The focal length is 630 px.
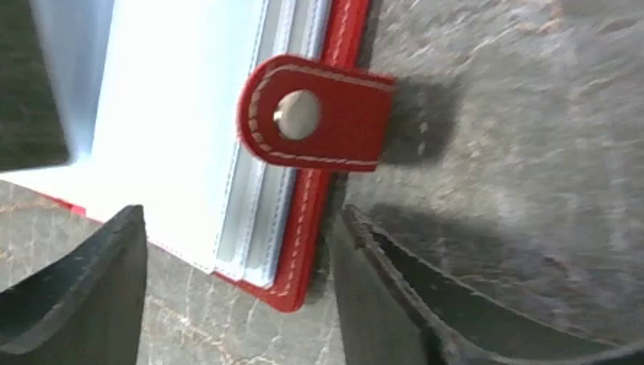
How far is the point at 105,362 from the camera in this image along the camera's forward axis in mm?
103

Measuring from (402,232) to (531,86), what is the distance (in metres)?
0.043

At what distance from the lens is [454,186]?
143mm

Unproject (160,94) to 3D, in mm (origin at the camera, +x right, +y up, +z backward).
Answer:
(-47, 26, -178)

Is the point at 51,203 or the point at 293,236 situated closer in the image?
the point at 293,236

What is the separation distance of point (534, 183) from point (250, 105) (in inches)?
2.39

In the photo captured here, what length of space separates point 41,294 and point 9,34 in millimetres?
119

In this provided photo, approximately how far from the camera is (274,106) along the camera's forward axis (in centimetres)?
11.9

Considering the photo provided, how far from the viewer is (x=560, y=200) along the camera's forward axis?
5.17 inches

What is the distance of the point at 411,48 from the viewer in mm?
148

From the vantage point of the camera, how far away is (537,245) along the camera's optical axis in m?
0.134

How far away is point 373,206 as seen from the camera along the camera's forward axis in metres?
0.154

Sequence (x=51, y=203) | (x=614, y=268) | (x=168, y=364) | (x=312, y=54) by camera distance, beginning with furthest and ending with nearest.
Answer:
(x=51, y=203) > (x=168, y=364) > (x=312, y=54) > (x=614, y=268)

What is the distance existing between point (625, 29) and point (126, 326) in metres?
0.112

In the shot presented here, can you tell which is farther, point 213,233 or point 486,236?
point 213,233

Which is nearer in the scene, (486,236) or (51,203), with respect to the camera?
(486,236)

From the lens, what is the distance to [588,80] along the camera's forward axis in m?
0.128

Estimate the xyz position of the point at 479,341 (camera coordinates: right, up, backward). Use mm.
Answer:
(18, -18, -76)

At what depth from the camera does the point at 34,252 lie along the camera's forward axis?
23.6cm

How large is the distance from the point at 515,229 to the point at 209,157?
0.258ft

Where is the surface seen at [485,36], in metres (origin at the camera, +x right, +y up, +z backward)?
(0.035, 0.032, -0.139)

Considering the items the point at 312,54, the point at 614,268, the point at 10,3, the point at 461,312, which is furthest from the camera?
the point at 10,3

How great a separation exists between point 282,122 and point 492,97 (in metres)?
0.048
